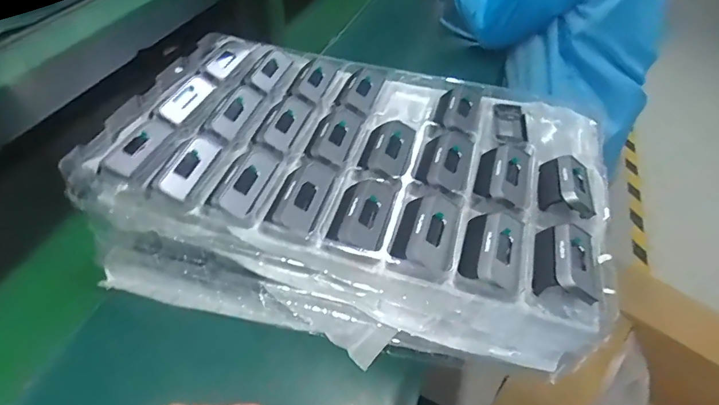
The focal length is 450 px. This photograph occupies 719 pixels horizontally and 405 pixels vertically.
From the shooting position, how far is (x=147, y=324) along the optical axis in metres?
0.488

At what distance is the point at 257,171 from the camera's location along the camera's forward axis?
1.431ft

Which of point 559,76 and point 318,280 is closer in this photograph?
point 318,280

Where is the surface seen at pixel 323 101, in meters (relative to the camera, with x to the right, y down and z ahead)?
(-0.043, -0.118, 0.532)

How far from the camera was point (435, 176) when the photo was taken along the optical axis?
0.438 metres

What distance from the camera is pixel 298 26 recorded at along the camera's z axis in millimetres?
1442

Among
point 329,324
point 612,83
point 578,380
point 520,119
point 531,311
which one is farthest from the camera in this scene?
point 578,380

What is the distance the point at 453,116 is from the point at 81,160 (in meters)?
0.386

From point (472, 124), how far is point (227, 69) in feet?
1.007

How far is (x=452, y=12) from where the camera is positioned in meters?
0.916

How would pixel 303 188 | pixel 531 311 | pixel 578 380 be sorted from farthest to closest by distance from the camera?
pixel 578 380, pixel 303 188, pixel 531 311

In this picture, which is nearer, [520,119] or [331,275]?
[331,275]

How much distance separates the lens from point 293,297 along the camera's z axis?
451mm

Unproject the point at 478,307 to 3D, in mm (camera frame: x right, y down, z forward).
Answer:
(100, 88, 383)

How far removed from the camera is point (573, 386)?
954 millimetres

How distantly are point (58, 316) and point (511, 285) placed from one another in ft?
1.551

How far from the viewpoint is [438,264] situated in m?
0.378

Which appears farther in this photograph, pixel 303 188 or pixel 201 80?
pixel 201 80

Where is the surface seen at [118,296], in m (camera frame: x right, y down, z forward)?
(-0.260, 0.102, 0.489)

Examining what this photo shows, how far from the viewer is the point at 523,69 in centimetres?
91.2

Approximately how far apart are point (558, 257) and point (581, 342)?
0.071 metres

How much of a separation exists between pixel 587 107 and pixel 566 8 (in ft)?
0.718

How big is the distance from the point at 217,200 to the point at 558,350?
1.063ft
